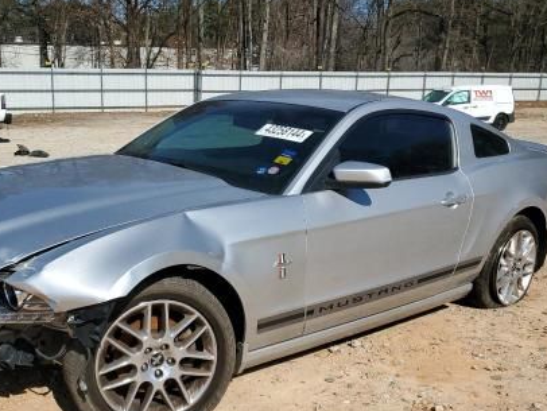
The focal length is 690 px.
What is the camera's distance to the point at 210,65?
157 ft

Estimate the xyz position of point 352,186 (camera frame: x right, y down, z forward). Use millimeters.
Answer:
(410, -96, 3707)

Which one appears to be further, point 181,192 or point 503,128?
point 503,128

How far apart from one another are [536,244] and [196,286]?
337 cm

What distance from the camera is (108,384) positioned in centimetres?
303

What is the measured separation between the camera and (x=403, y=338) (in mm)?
4658

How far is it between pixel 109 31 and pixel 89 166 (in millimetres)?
41416

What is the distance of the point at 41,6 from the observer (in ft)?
138

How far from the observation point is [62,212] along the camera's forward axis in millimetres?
3141

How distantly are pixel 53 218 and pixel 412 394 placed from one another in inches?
86.3

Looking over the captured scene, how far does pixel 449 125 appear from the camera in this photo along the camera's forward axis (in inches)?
188

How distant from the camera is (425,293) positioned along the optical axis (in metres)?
4.50

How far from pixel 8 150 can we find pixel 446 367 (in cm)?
1366

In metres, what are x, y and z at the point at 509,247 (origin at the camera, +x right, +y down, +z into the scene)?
(1.72, 0.31, 5.22)

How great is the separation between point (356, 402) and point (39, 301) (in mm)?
1840

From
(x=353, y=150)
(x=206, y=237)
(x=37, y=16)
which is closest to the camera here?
(x=206, y=237)

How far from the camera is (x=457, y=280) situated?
4.79 metres

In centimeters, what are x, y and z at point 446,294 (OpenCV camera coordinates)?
(116, 60, 474)

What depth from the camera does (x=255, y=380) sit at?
387cm

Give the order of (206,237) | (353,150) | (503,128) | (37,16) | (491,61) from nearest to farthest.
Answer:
(206,237) → (353,150) → (503,128) → (37,16) → (491,61)

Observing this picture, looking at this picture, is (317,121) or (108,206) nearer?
(108,206)

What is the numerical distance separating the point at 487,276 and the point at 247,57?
1728 inches

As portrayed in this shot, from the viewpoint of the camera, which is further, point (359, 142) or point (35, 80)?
point (35, 80)
